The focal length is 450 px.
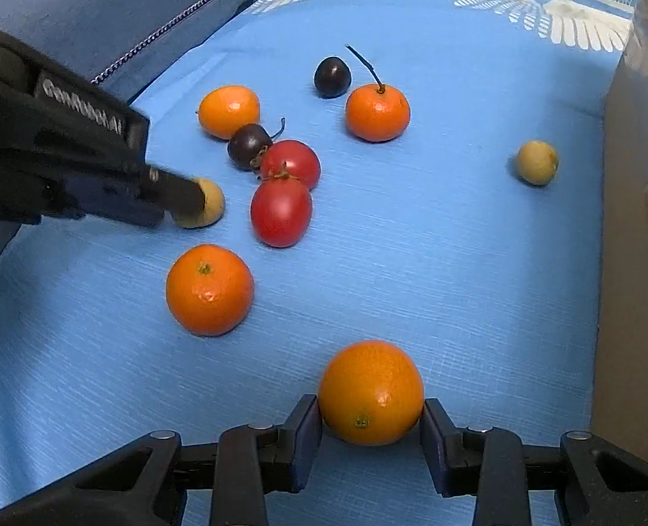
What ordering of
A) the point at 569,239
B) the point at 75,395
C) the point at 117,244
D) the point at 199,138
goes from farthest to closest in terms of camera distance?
the point at 199,138 → the point at 117,244 → the point at 569,239 → the point at 75,395

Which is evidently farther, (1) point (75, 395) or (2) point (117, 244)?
(2) point (117, 244)

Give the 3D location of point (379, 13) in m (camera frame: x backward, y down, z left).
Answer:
(-0.371, -0.236, -0.045)

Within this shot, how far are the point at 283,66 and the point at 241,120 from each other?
10.0cm

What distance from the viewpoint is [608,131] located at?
24.9 cm

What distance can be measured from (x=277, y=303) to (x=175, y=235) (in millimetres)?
77

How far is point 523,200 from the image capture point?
0.232 metres

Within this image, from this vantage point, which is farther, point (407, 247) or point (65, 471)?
point (407, 247)

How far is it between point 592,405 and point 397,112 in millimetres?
192

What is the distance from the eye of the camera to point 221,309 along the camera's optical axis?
0.182m

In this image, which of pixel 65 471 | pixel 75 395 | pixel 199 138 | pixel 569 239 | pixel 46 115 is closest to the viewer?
pixel 46 115

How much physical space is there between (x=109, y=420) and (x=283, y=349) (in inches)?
3.43

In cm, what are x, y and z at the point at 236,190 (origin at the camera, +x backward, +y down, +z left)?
(-25.4, -4.2, 5.1)

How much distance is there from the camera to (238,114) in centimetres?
26.8

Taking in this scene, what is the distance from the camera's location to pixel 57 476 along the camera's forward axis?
15.9cm

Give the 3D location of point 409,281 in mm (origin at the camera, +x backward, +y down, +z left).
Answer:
(-205, 8, -40)

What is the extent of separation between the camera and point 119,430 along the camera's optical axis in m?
0.172

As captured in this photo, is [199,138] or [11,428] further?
[199,138]

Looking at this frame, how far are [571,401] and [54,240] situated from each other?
0.300 meters

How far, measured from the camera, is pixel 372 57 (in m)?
0.333

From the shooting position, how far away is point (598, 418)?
0.145 m

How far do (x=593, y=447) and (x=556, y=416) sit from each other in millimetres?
98

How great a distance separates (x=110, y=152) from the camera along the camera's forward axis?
0.133 metres
